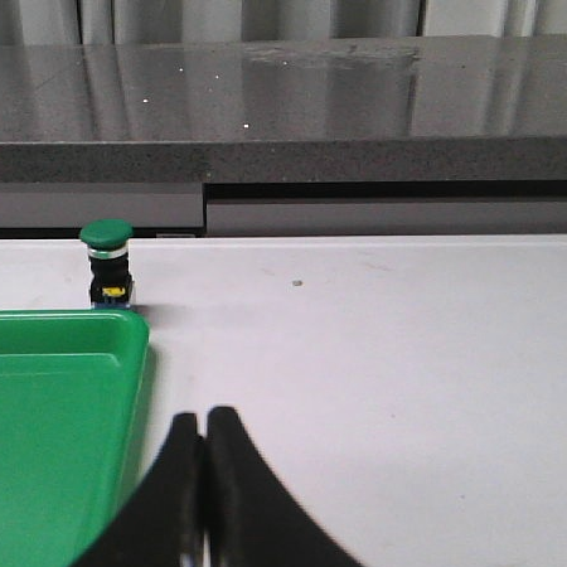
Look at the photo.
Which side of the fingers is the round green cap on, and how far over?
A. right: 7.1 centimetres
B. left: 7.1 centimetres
B. left: 7.1 centimetres
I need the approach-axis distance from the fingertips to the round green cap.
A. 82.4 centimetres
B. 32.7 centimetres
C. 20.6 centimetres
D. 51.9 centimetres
B. 32.7 centimetres
